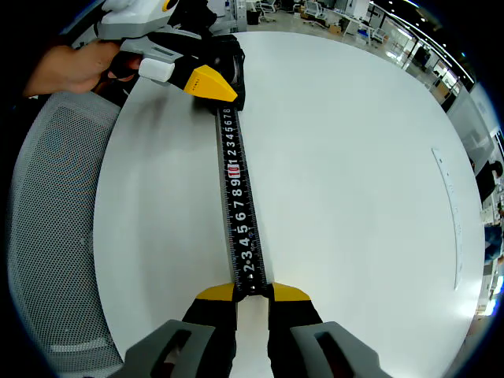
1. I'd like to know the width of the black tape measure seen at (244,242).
2.2 cm
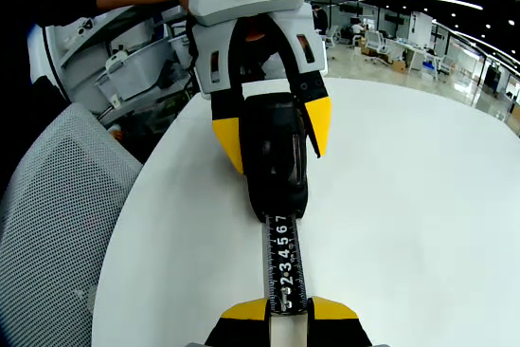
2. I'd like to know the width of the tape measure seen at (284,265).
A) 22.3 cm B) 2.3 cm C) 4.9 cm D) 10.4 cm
B
